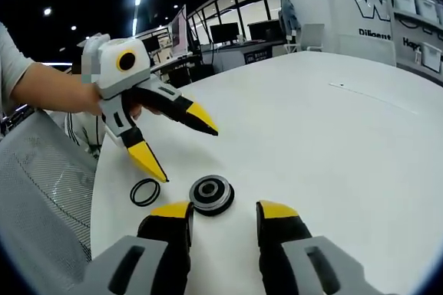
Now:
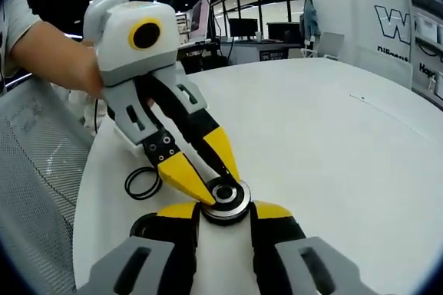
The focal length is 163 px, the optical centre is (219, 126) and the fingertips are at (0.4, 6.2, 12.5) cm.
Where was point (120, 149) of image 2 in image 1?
[122, 164]
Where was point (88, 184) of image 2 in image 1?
[98, 199]
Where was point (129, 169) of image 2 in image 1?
[133, 181]
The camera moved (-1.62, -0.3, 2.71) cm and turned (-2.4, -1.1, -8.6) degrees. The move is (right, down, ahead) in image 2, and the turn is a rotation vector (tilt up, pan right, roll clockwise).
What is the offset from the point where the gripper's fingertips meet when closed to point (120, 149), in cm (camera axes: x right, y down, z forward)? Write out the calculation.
Match in image 1: (122, 164)
Lens distortion: too large to triangulate
Depth by eye ≈ 21.9 cm
Right of the camera ≈ -15.4 cm
Down from the camera ≈ 3.6 cm
From the fingertips = (right, down, depth) − fingertips = (-15.4, 3.6, 21.9) − (0.4, 6.2, 12.5) = (-15.8, -2.6, 9.4) cm
Between the fingers? no
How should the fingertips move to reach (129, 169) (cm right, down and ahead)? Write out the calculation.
Match in image 1: (133, 181)
Lens distortion: too large to triangulate
Depth by eye ≈ 17.9 cm
Right of the camera ≈ -11.4 cm
Down from the camera ≈ 5.5 cm
From the fingertips = (right, down, depth) − fingertips = (-11.4, 5.5, 17.9) − (0.4, 6.2, 12.5) = (-11.8, -0.7, 5.4) cm
Between the fingers? no
